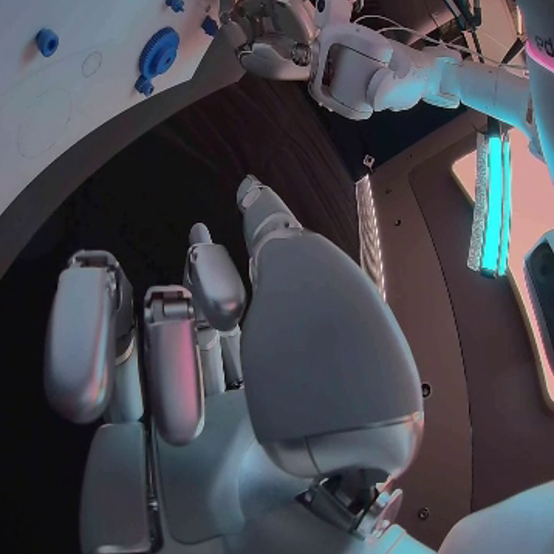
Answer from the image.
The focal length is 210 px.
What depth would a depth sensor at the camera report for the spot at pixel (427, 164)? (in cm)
197 cm

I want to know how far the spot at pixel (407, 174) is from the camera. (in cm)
216 cm

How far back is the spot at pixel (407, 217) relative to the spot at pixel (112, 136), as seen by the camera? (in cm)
165 cm

